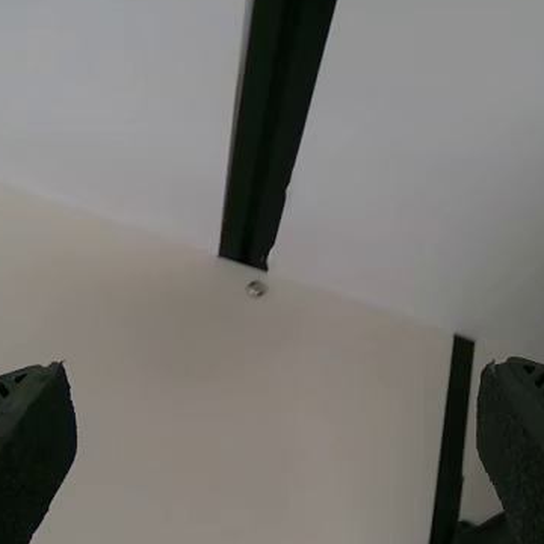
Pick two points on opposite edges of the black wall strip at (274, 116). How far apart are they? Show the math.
True span ≈ 3.9 cm
Endpoints: (238, 108), (304, 124)
Apparent span = √((304 − 238)² + (124 − 108)²) = 68 px
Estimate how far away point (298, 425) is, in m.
0.403
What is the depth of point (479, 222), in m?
0.373
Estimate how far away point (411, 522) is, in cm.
38.8
